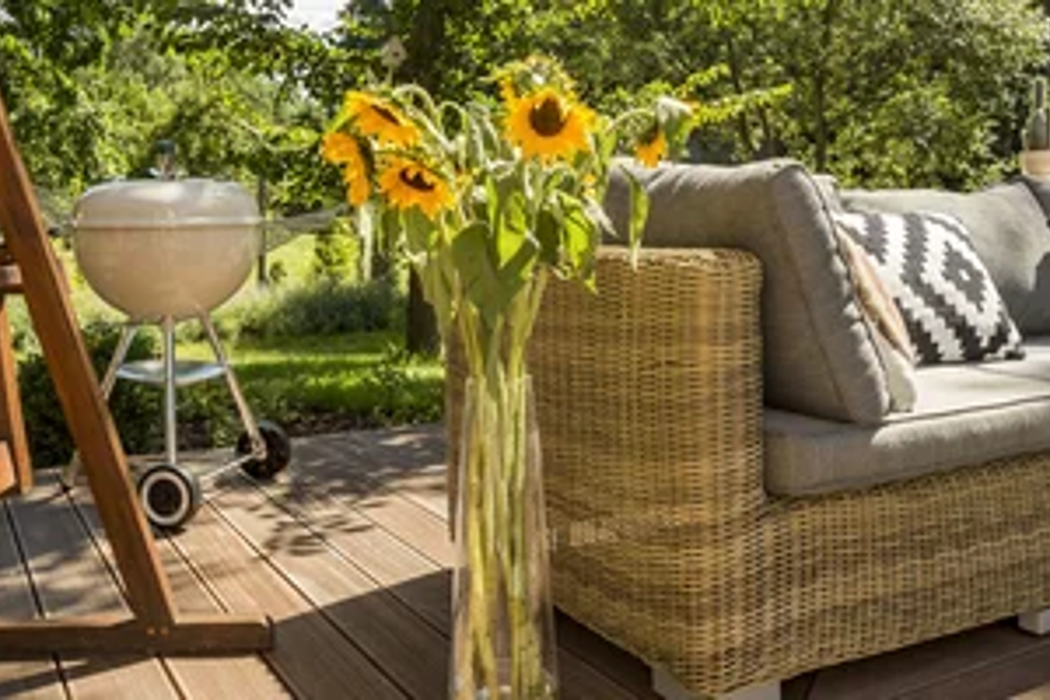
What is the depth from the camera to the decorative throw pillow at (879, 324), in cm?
209.6
